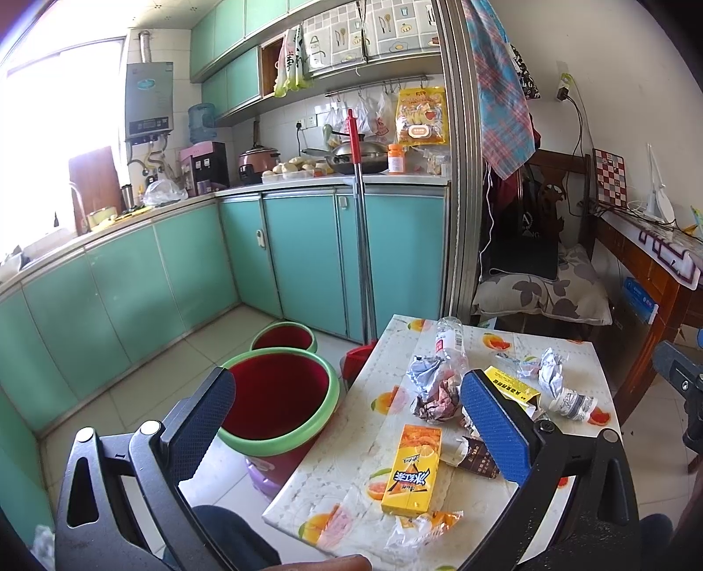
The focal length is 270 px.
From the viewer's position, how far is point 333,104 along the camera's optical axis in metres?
1.342

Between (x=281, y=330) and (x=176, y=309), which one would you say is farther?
(x=176, y=309)

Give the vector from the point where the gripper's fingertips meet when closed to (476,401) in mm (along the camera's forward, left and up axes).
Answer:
(-31, -56, -14)

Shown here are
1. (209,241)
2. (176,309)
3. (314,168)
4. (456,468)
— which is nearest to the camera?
(456,468)

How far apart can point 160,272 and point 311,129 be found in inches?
48.97

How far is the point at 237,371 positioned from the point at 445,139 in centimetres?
121.4

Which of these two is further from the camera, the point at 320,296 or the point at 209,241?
the point at 209,241

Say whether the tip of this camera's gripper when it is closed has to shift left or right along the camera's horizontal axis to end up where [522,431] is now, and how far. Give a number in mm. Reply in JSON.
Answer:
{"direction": "right", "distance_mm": 58}

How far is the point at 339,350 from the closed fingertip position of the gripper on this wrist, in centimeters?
116.5

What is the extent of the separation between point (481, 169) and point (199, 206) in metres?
1.430

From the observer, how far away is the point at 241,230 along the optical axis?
1395 millimetres

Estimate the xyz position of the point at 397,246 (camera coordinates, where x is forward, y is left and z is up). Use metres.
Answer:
(0.950, -0.184, 0.151)

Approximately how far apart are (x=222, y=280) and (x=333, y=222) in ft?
3.068

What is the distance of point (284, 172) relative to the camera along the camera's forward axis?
1173mm

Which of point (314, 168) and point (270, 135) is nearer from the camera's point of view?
point (314, 168)

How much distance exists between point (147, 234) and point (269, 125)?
1161 mm

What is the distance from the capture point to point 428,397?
39.8 cm

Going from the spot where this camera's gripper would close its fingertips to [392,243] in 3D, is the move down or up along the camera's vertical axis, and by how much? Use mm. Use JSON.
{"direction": "up", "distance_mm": 196}

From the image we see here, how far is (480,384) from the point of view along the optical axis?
0.324 feet

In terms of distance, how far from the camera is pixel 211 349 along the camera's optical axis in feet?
4.352

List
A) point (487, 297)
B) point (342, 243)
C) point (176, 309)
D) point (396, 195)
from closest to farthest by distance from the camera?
1. point (487, 297)
2. point (396, 195)
3. point (342, 243)
4. point (176, 309)

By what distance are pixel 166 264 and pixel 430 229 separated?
1.315 metres

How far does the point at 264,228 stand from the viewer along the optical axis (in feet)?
4.185

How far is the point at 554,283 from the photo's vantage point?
0.682 metres

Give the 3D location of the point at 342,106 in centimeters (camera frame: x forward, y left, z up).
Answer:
(132.1, 2.7, 106.4)

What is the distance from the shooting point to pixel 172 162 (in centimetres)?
149.3

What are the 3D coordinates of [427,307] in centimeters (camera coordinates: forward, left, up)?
(98.6, -30.4, -7.0)
